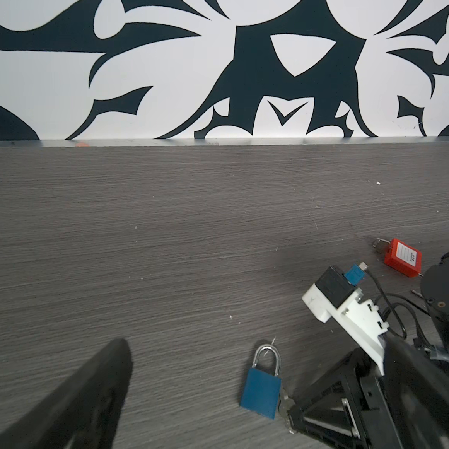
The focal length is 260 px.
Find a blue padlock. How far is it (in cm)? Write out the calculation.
Pixel: (261, 393)
Endpoints: (247, 375), (280, 384)
Size in pixels = √((280 − 247)² + (384 − 375)²) = 34 px
Physical size ≈ 3.7 cm
Distance from the camera = focal length × physical size ÷ size in pixels = 260 × 3.7 ÷ 34 = 28.3 cm
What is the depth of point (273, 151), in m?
0.513
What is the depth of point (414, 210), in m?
0.487
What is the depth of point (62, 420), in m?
0.065
